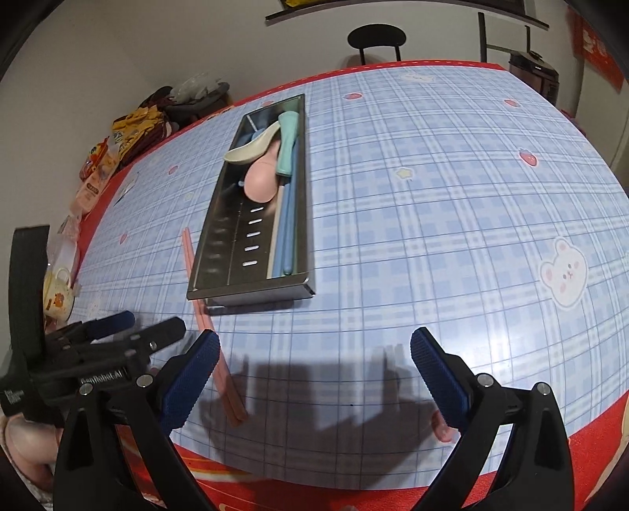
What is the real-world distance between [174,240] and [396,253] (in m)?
0.256

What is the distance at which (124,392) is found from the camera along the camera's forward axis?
0.166ft

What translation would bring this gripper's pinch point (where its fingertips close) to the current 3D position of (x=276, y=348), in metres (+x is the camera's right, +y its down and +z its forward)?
(-0.028, 0.026, 0.037)

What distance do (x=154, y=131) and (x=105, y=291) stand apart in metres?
0.726

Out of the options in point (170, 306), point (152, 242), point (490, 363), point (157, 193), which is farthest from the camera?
point (157, 193)

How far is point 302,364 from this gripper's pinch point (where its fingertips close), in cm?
4.3

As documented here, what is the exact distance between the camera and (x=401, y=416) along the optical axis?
11.9cm

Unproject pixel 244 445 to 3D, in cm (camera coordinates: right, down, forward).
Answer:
(-5.0, 13.4, 13.4)

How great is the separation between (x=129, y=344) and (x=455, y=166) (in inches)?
11.68

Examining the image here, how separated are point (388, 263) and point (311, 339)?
7.7cm

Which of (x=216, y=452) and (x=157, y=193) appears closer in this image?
(x=216, y=452)

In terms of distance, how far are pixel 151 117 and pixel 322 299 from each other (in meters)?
1.101

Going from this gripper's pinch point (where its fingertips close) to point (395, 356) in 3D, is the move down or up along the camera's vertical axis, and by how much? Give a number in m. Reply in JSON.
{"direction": "down", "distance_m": 0.023}

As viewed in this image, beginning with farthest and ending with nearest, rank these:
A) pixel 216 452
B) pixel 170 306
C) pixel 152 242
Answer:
1. pixel 152 242
2. pixel 170 306
3. pixel 216 452

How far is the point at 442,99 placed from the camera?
254 millimetres

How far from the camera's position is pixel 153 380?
0.062 meters

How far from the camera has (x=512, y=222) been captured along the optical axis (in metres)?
0.149

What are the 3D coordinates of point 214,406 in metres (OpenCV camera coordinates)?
(-0.078, 0.114, 0.155)

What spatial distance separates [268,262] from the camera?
0.650 ft

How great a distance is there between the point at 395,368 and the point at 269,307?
0.103 metres

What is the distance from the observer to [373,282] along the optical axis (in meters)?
0.168

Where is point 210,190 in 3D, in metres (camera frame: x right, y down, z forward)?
(-0.138, -0.096, 0.295)

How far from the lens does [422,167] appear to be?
204mm

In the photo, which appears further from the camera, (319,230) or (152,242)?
(152,242)

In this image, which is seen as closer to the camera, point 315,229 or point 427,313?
point 427,313

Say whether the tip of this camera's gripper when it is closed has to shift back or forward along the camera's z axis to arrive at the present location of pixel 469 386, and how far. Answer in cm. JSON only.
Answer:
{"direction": "back", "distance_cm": 6.9}

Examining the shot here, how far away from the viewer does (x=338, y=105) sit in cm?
30.8
